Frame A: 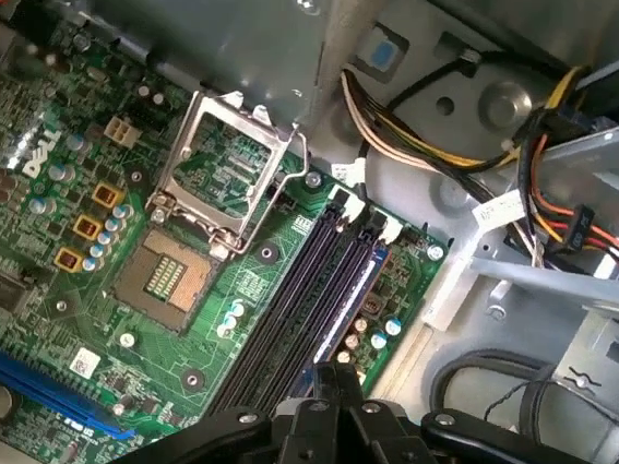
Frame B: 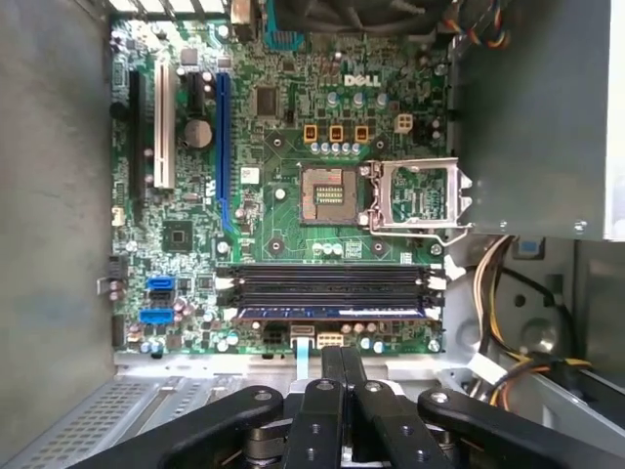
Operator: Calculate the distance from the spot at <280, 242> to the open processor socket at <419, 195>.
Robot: Approx. 0.108 meters.
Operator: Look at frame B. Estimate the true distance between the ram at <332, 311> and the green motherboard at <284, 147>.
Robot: Approx. 0.124 meters.
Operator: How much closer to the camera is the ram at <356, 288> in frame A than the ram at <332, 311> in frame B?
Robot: 0.067 meters.
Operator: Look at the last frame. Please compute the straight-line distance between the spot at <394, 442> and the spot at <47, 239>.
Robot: Approx. 0.219 meters.
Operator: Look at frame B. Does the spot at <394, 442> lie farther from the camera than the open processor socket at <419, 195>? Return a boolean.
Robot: False
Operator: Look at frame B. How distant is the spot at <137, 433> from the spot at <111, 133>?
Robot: Approx. 0.204 meters.
